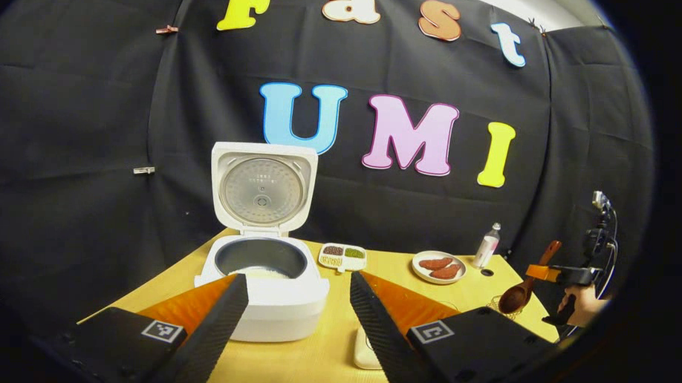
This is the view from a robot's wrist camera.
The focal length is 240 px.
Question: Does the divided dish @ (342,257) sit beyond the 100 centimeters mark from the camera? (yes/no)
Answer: no

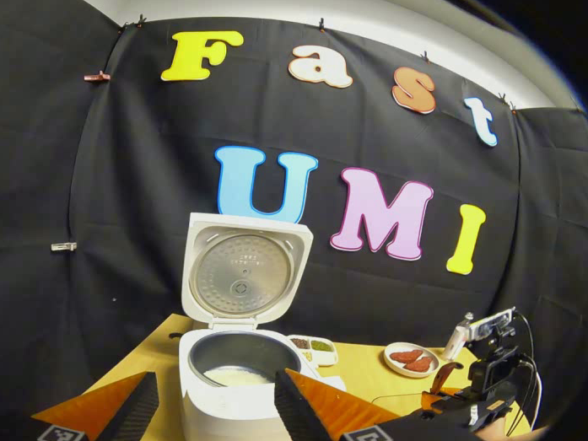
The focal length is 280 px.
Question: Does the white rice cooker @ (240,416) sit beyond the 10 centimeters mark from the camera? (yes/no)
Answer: yes

